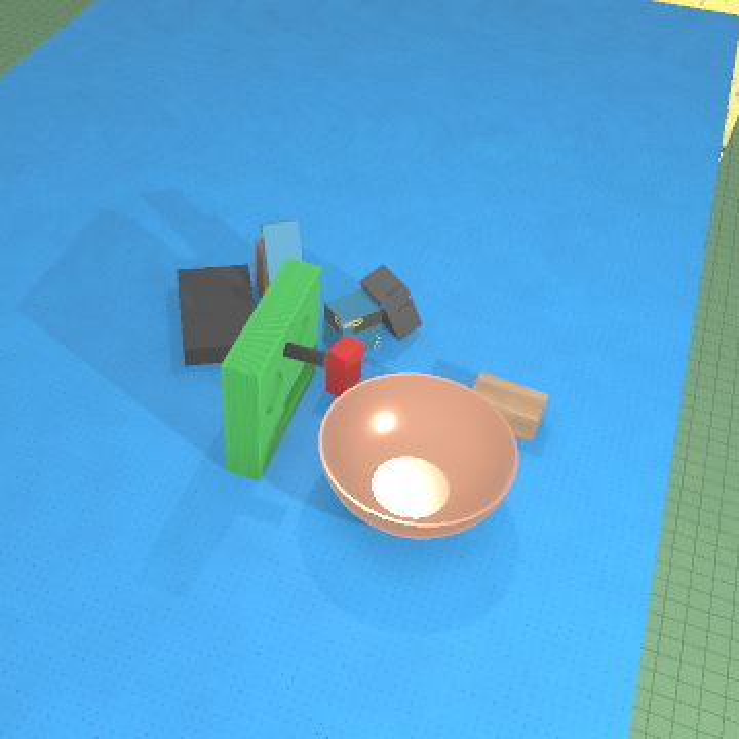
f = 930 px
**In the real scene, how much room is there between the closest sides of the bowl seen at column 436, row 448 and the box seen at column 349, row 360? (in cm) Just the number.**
4.2

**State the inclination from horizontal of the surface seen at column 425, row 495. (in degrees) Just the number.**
0

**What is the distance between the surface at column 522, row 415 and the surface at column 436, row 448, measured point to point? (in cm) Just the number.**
9.6

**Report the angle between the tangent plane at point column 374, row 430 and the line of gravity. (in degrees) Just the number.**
45

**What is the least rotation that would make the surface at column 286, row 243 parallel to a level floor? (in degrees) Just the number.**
58

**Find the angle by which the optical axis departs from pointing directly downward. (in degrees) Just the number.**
45

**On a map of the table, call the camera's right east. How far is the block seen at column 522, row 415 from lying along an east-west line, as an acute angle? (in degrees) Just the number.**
24

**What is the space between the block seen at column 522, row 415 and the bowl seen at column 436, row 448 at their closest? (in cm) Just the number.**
3.1

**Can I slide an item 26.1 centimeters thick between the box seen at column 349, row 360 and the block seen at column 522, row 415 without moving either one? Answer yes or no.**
no

